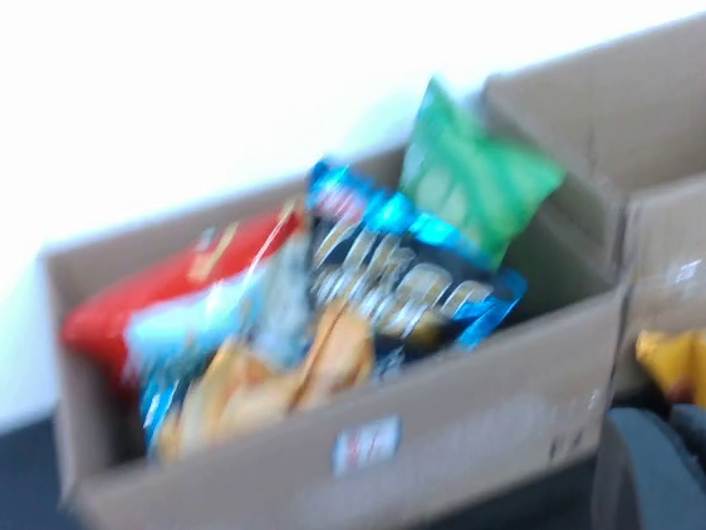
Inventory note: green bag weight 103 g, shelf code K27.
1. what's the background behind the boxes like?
It's a plain, bright white background.
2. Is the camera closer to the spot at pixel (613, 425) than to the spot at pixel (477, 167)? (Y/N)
Y
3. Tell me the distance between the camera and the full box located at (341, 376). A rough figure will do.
Around 14 in
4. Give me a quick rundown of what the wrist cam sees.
A blurry, tilted view of an open cardboard box holding several colorful snack-style bags, including red, blue and black, green, and orange ones. Part of another cardboard box is at the right, with a yellow package and what looks like a dark gripper part near the lower right edge.
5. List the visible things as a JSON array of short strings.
["cardboard box with bags in it", "second cardboard box", "red bag", "blue and black bag", "green bag", "orange bag", "yellow package", "dark gripper part"]
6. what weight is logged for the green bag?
103 g
